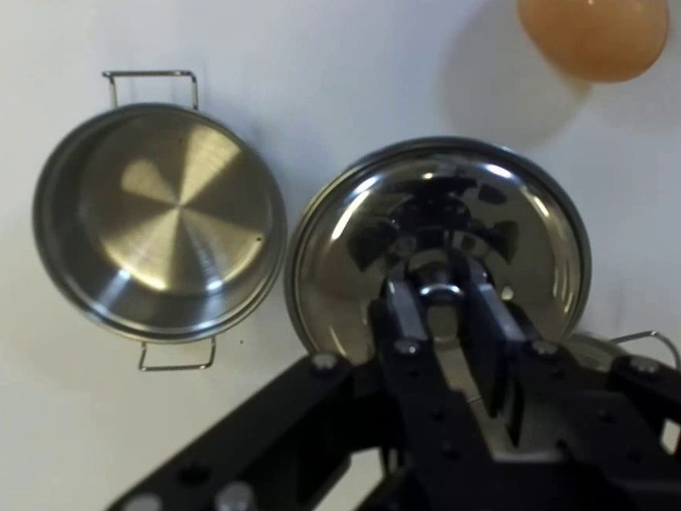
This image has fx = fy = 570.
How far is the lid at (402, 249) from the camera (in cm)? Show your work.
Real size ≈ 9.2 cm
Edge pixels: (289, 264), (584, 226)
Apparent size = √((584 − 289)² + (264 − 226)²) = 297 px
Depth = focal length × real size ÷ apparent size = 570 × 9.2 ÷ 297 = 17.7 cm
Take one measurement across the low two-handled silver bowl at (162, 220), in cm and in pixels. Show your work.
Real size ≈ 9.8 cm
Edge pixels: (54, 150), (265, 295)
Apparent size = √((265 − 54)² + (295 − 150)²) = 256 px
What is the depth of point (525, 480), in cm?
9.2
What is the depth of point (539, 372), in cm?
11.9
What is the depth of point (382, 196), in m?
0.173
